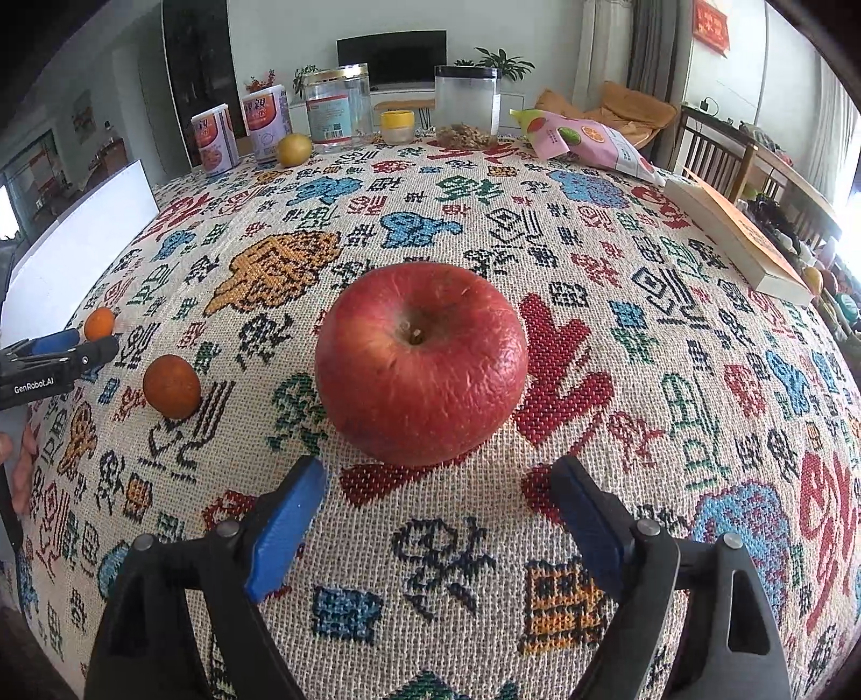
Flicking between left and right images of a stereo camera here, which would appear to jump less: the red apple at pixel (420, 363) or the yellow-green fruit at pixel (294, 149)?
the yellow-green fruit
Which side should I shove the snack bag at pixel (596, 144) from, left or right, so it slides out of the frame across the closer side edge?
left
Towing the red apple and the yellow-green fruit at pixel (294, 149) away from the lens together, is the yellow-green fruit at pixel (294, 149) the trailing one?
no
